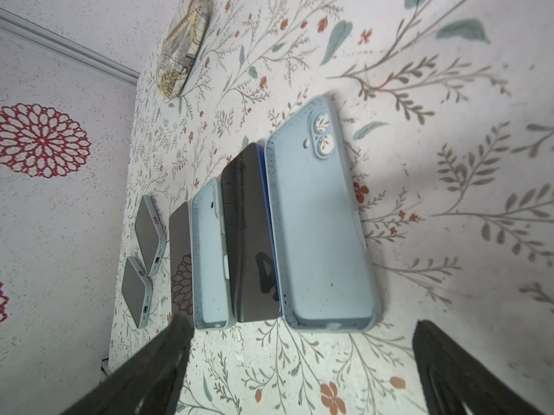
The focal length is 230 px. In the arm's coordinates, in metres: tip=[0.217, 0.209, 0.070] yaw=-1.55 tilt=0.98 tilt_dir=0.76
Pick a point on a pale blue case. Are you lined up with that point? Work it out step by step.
Pale blue case: pixel (325, 223)
Going straight down, the gripper lands at: (369, 309)
Offset right in the image ≈ -0.031 m
Offset up in the image ≈ 0.049 m
Image right, in the arm's axes = (cos(yaw), sin(yaw)) = (cos(-1.55), sin(-1.55)) = (0.021, -1.000)
Image up, in the arm's axes = (-sin(yaw), cos(yaw)) = (1.000, 0.021)
Move = offset right × image right + offset up × image up = -0.031 × (0.021, -1.000) + 0.049 × (1.000, 0.021) = (0.048, 0.032) m
Target = tip + move = (0.217, 0.209) + (0.048, 0.032) = (0.265, 0.241) m
Length of the move = √(0.048² + 0.032²) = 0.058 m
Lined up (within 0.02 m)? 0.058 ≥ 0.02, so no
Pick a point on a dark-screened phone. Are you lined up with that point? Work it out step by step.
Dark-screened phone: pixel (248, 233)
Going straight down, the gripper lands at: (369, 309)
Offset right in the image ≈ -0.114 m
Offset up in the image ≈ 0.046 m
Image right, in the arm's axes = (cos(yaw), sin(yaw)) = (cos(-1.55), sin(-1.55)) = (0.021, -1.000)
Image up, in the arm's axes = (-sin(yaw), cos(yaw)) = (1.000, 0.021)
Move = offset right × image right + offset up × image up = -0.114 × (0.021, -1.000) + 0.046 × (1.000, 0.021) = (0.044, 0.115) m
Target = tip + move = (0.217, 0.209) + (0.044, 0.115) = (0.261, 0.324) m
Length of the move = √(0.044² + 0.115²) = 0.123 m
Lined up (within 0.02 m)? 0.123 ≥ 0.02, so no
